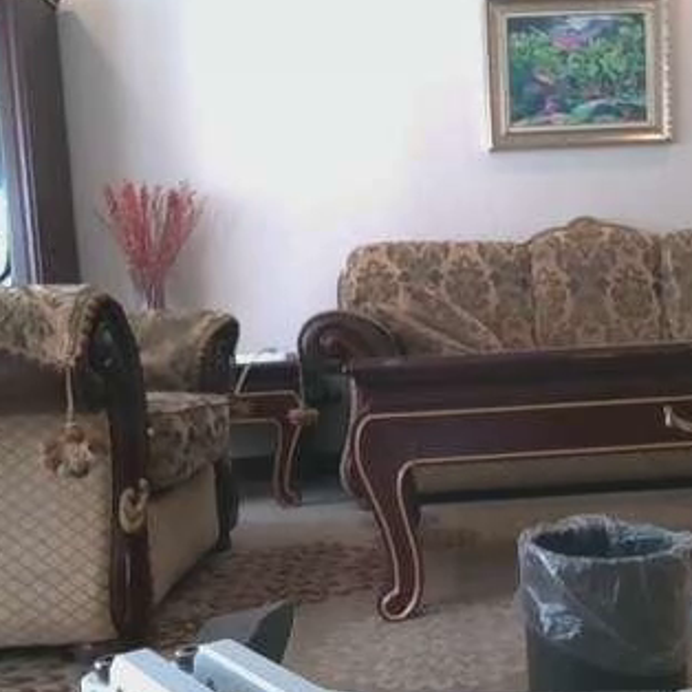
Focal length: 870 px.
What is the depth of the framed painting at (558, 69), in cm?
373.4
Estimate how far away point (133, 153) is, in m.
3.64
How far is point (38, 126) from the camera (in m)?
3.31
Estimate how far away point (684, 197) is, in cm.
375.6
